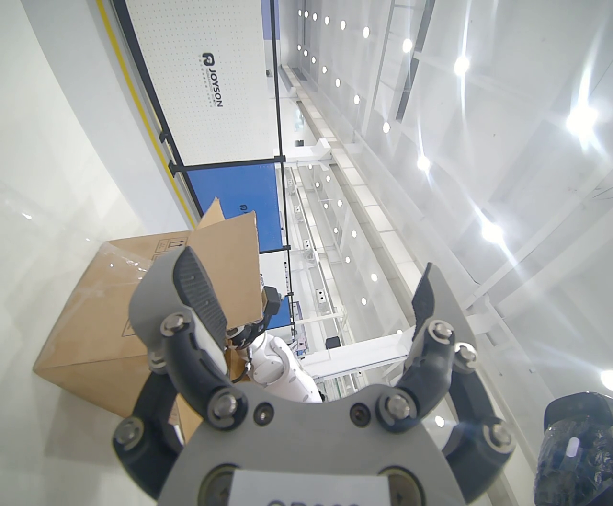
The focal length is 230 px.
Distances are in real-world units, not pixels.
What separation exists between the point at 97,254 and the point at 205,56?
80.33 inches

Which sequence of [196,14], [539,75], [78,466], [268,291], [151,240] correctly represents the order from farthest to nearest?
[539,75]
[196,14]
[268,291]
[151,240]
[78,466]

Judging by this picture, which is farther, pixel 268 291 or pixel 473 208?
pixel 473 208

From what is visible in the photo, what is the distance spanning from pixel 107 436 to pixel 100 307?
0.695 feet

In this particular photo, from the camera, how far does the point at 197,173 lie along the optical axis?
7.891 ft

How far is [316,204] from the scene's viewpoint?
26.570 feet

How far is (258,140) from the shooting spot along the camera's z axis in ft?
7.490

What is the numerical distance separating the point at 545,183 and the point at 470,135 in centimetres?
137.2

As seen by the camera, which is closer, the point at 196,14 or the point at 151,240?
the point at 151,240

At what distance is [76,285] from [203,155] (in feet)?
7.571

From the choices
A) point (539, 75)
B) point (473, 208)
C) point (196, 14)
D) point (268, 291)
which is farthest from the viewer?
point (473, 208)

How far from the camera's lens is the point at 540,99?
8.060 ft

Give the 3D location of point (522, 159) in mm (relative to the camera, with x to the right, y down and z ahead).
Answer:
(2815, -1257, 2889)

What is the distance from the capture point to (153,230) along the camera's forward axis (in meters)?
1.838

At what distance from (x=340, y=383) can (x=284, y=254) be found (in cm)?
462.0

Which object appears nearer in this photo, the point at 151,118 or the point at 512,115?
the point at 151,118

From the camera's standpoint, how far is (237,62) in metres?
1.755

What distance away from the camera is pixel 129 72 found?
5.314 ft

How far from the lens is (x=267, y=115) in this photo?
2133mm

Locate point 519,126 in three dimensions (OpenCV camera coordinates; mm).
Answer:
(2729, -1670, 2813)

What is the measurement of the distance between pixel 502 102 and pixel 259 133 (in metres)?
3.329

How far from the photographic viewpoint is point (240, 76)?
1831mm

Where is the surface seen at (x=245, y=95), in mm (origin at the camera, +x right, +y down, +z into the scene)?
(-585, -1378, 1953)
